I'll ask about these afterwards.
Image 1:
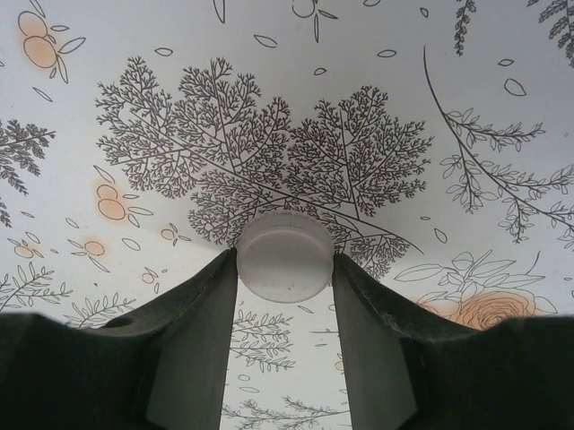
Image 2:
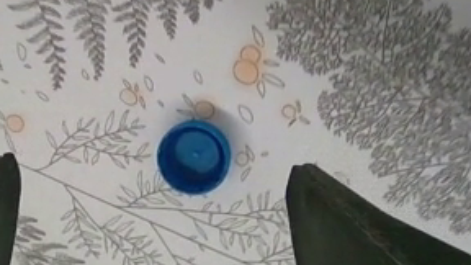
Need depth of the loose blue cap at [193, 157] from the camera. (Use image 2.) Roughly 11.0 in
